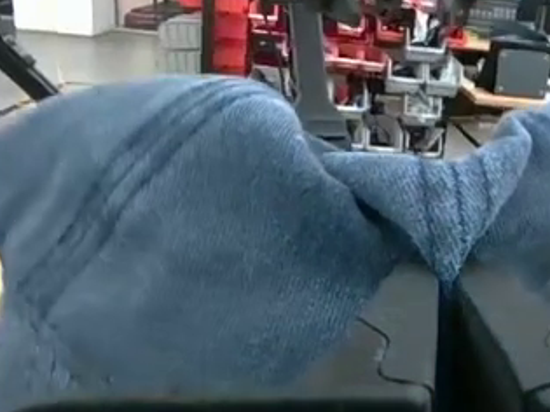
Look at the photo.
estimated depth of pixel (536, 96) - 2224mm.
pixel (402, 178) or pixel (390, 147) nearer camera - Pixel (402, 178).
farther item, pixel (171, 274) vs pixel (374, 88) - Pixel (374, 88).
